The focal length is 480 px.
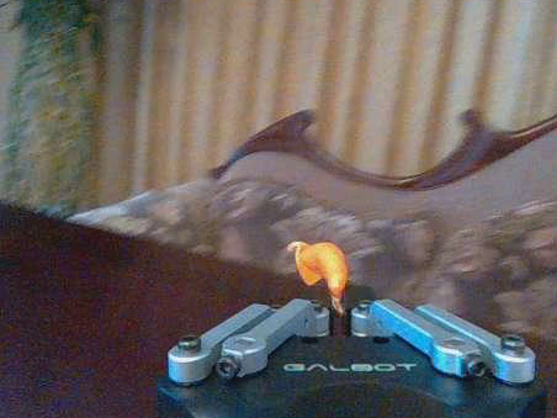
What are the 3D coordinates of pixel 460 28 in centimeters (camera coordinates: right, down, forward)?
(74.6, -73.9, 189.6)

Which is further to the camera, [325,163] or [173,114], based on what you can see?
[173,114]

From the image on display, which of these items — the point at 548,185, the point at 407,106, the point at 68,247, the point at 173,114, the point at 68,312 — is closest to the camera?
the point at 68,312

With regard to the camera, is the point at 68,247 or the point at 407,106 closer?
the point at 68,247

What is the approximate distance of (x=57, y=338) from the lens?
356 mm

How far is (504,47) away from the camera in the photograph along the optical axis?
72.09 inches

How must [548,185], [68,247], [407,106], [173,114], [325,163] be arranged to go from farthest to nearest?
[173,114], [407,106], [325,163], [548,185], [68,247]

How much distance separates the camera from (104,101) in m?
2.642

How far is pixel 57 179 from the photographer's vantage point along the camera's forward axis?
2084 mm

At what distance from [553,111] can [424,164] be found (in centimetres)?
55.4

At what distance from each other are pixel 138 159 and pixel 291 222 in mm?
1441

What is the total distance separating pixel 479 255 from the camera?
126.8 centimetres

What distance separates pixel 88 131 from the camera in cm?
205.3

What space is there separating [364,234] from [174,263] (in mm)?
1005

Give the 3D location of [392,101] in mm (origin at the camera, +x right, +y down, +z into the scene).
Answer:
(503, -472, 2077)

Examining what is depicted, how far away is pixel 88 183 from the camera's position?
2785mm

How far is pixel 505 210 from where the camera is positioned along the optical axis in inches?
55.64

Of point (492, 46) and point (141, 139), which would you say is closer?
point (492, 46)

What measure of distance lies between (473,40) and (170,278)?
1.831 m

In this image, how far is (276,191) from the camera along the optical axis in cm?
152.7

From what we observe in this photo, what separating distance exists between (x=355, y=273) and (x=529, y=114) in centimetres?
109.9

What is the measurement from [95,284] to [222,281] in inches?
4.39

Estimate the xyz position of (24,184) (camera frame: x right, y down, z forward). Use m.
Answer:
(-1.061, -0.105, 2.078)
